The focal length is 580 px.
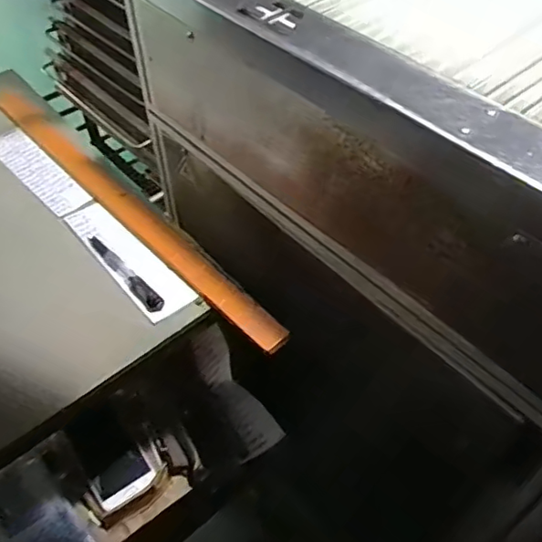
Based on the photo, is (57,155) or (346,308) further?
(346,308)

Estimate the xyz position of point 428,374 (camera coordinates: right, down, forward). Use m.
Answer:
(0.227, 0.149, 0.832)

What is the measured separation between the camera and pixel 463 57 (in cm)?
46.2

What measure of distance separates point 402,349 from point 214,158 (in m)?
0.40

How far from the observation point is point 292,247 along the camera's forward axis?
2.984ft

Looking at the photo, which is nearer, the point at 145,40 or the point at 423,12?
the point at 423,12

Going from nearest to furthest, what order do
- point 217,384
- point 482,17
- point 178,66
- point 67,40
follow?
point 482,17 < point 178,66 < point 217,384 < point 67,40

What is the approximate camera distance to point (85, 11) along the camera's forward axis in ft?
3.73

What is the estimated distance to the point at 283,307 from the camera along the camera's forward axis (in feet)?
3.10

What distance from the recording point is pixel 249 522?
101.8 centimetres

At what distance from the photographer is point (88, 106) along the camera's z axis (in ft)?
4.01

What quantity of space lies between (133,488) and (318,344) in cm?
42.6

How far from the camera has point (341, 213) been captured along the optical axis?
1.706ft

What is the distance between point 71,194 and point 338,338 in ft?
1.70

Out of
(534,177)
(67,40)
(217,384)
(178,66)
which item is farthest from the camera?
(67,40)

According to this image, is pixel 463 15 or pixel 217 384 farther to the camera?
pixel 217 384

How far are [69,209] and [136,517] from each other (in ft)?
1.31

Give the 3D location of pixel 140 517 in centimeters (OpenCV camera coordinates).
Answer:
(-16.5, 31.2, 73.0)

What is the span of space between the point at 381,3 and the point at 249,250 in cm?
44.2

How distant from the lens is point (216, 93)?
582mm

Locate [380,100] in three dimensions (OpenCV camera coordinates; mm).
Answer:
(79, -123, 416)

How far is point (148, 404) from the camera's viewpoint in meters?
0.79

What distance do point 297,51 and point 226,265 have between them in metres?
0.48
